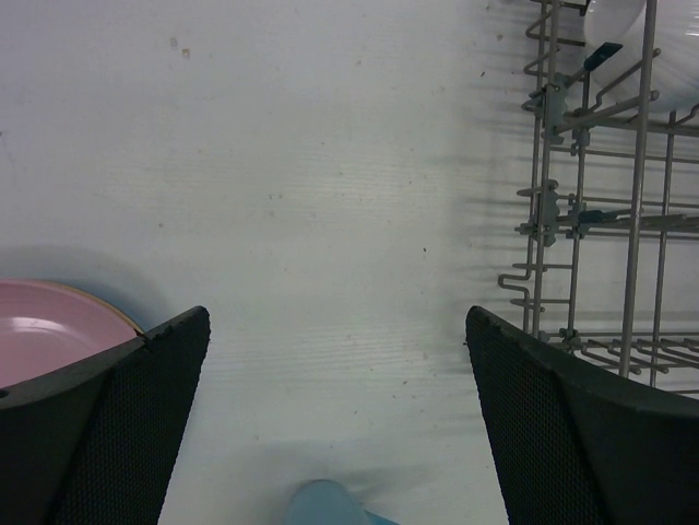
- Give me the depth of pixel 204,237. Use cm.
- 33.5 cm
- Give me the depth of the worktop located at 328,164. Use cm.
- 34.9 cm
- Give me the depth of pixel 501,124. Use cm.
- 37.4 cm
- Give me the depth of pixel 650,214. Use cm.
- 40.1 cm
